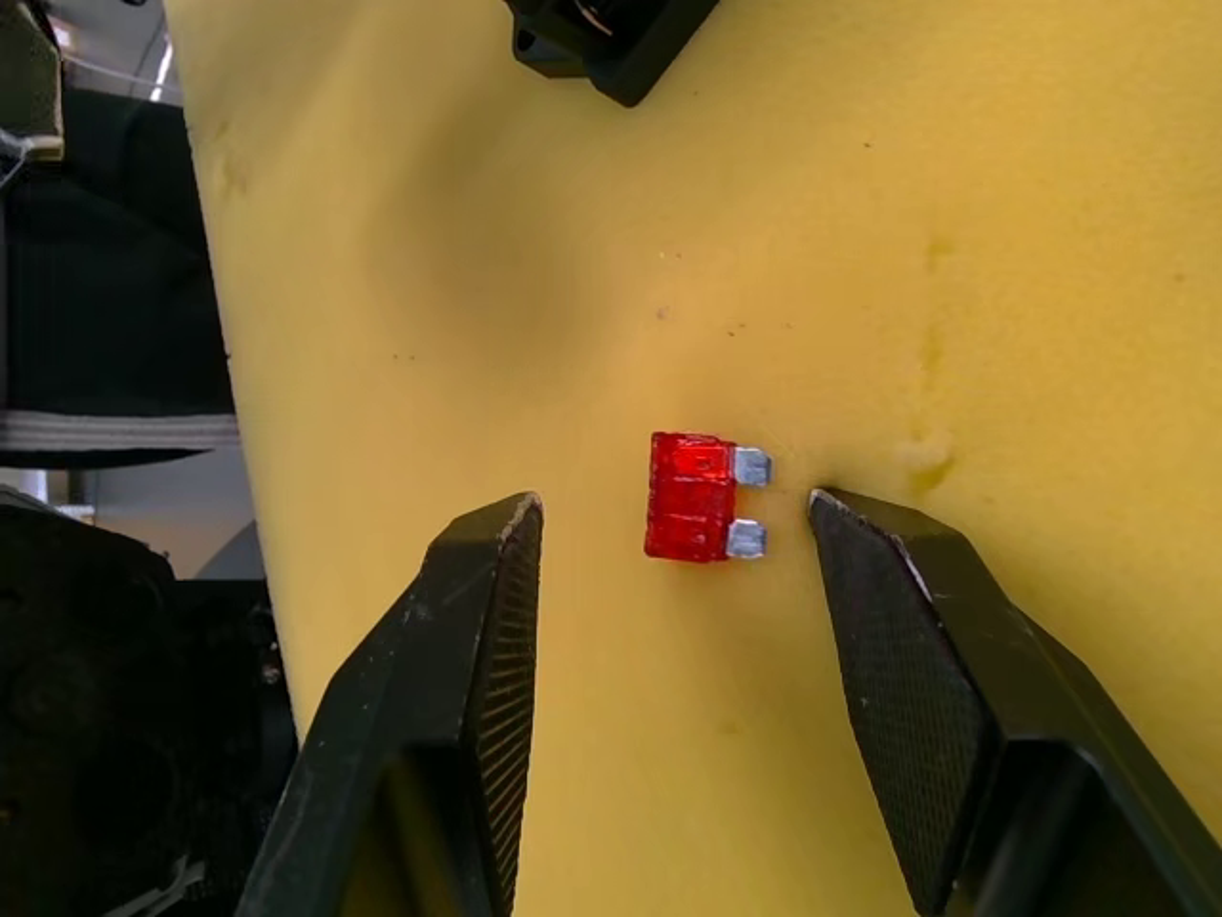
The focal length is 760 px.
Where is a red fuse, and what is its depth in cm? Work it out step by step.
Location: (697, 472)
Edge pixels: (704, 563), (712, 439)
Span in the image = sqrt((712 - 704)^2 + (563 - 439)^2) = 124 px
Real span: about 1.7 cm
Depth = focal length * real span / span in the image = 760 * 1.7 / 124 = 10.4 cm
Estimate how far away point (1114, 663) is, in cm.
7.7
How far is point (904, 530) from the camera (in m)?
0.078
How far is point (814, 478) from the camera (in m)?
0.101
